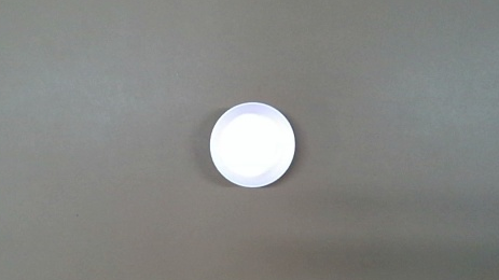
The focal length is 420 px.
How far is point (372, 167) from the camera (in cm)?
62.8
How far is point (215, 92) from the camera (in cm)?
62.8
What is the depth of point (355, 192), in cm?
63.4
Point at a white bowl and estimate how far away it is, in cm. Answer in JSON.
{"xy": [251, 145], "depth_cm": 63.2}
